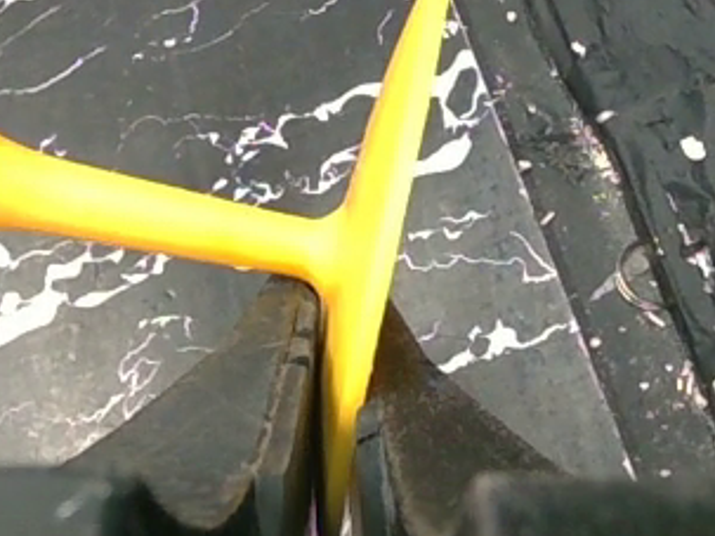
Query: Say how much deeper the spot at (626,383) sits than the spot at (447,449). (in centimetres) Just the number.
Result: 22.7
Query: Tell which is farther away: the spot at (272,407) or the spot at (119,275).
Result: spot at (119,275)
Query: What's the as-the-crow-flies distance from the spot at (272,407) to the spot at (565,180) (centimetres)? Just the number.
Result: 25.4
Query: Compared with the spot at (46,282), is the spot at (20,223) closer to the camera?
Result: yes
Query: Distance, the spot at (46,282) to the spot at (20,223) (centimetres)? Just the number.
Result: 24.8
Query: Tell me the distance between the camera and the spot at (565,180). (in centimetres) Just the number.
Result: 33.4
